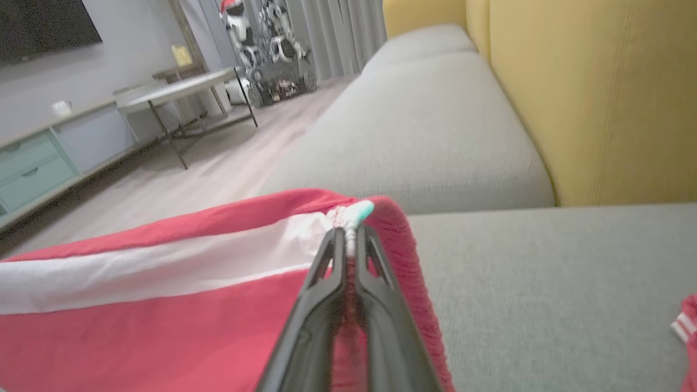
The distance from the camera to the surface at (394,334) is 0.06 m.
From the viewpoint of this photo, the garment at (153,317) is 0.14 m away.
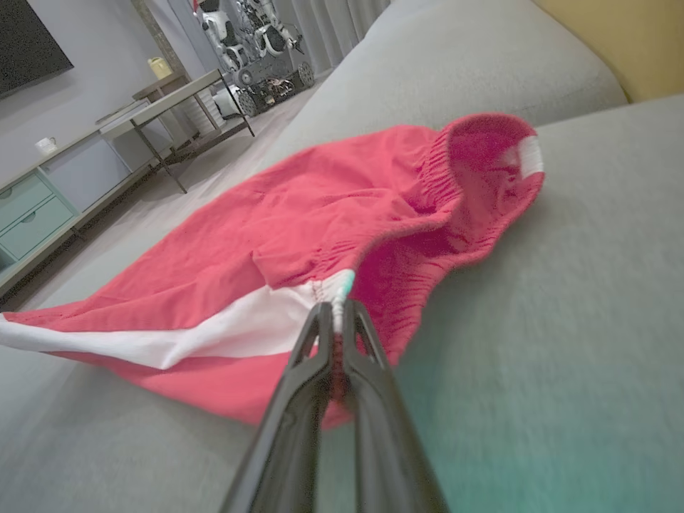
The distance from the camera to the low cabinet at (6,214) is 1.71 m.
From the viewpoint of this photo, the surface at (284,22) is 3.23 m away.
